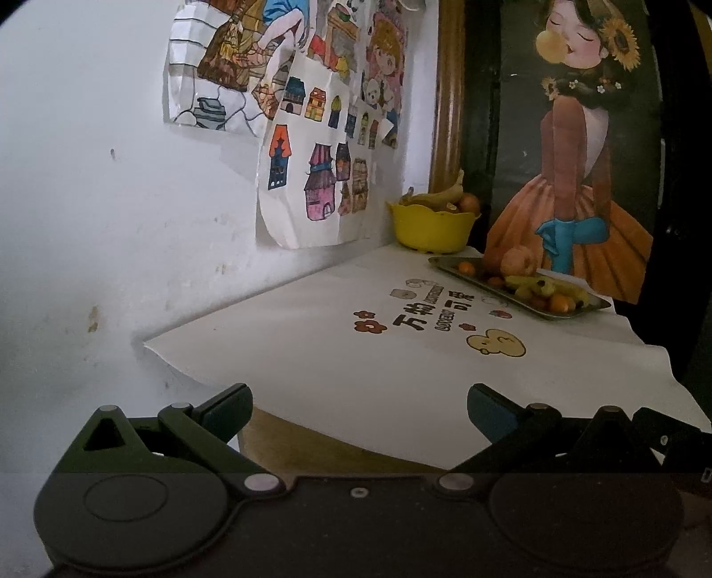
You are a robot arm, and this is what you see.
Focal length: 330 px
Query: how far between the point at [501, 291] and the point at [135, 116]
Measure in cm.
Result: roughly 47.2 cm
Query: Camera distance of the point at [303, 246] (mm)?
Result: Roughly 424 mm.
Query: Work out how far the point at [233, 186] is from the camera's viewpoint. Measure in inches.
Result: The point at [233, 186] sits about 11.9 in away.
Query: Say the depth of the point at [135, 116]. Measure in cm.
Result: It's roughly 17.7 cm from the lens.
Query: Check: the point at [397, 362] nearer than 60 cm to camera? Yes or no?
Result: yes
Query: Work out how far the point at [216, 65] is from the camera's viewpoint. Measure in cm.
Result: Around 22.4 cm.
